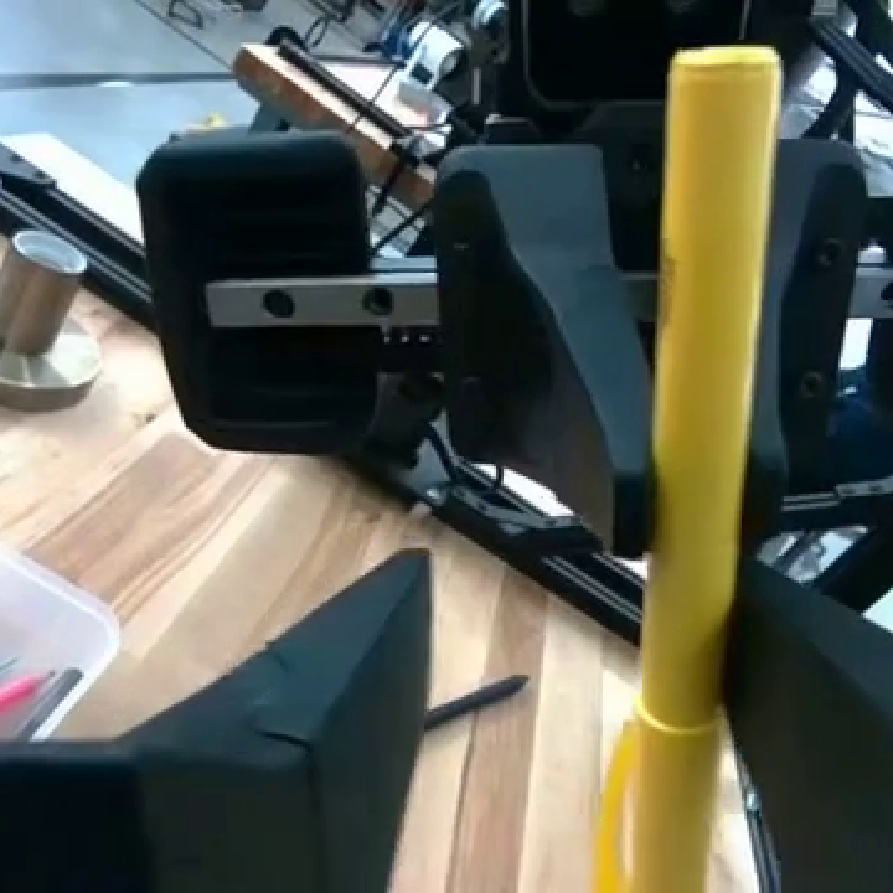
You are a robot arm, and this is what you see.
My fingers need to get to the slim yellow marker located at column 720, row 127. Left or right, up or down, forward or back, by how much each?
It's 9 mm to the right, 58 mm up and 19 mm back.
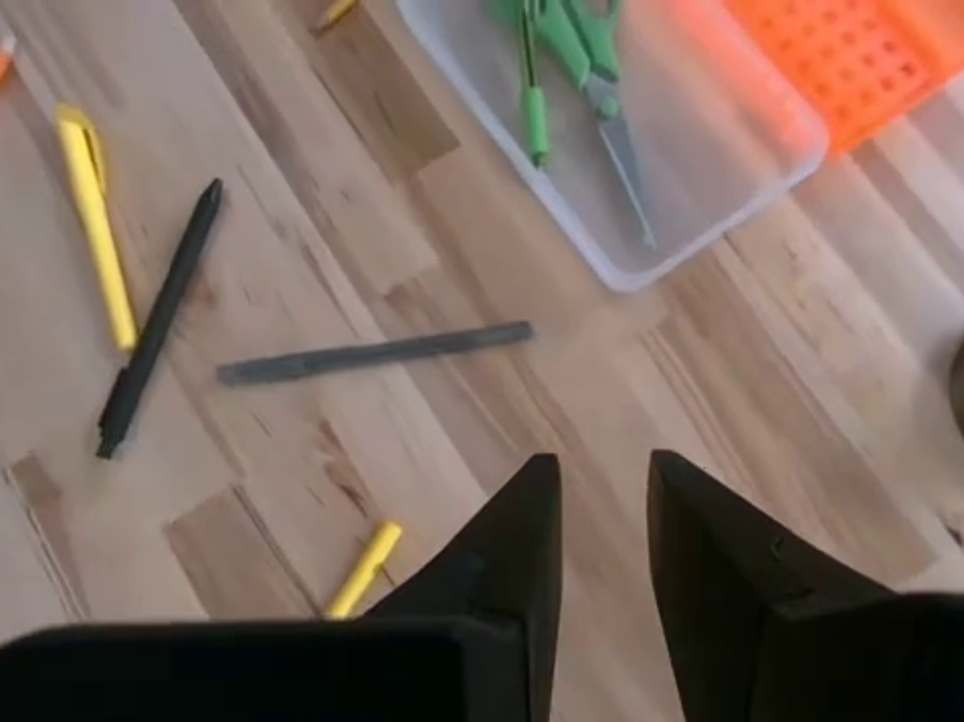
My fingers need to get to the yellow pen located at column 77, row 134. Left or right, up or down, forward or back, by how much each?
It's 243 mm to the left, 50 mm up and 252 mm forward.
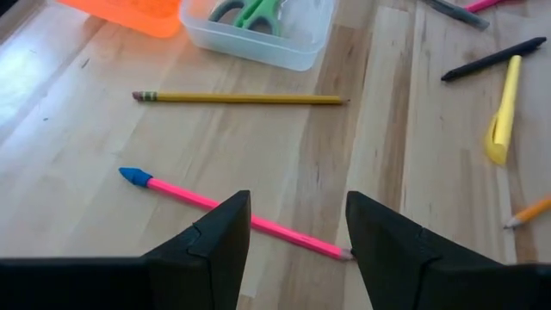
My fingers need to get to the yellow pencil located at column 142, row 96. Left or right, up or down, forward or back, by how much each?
It's 127 mm to the left, 24 mm up and 147 mm forward.
